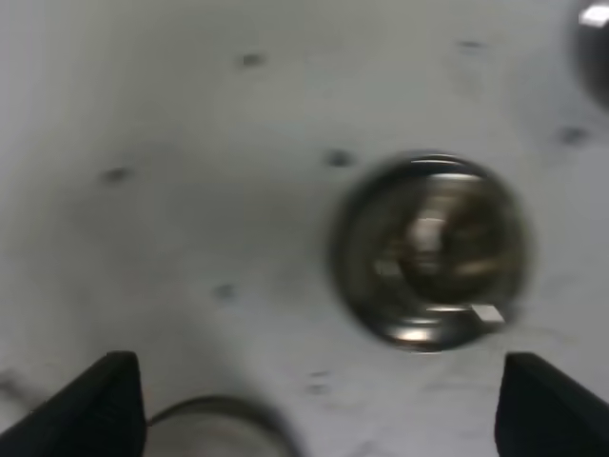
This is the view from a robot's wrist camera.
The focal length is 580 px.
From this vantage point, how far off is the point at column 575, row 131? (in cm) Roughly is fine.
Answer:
approximately 28 centimeters
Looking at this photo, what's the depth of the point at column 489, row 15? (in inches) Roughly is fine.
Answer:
approximately 11 inches
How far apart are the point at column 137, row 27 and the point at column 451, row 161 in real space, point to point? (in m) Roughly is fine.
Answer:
approximately 0.17 meters
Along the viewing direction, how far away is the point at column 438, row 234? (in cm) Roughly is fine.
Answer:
approximately 27 centimeters
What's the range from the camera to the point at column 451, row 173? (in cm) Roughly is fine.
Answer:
approximately 27 centimeters
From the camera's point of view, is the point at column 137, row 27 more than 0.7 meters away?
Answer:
nope
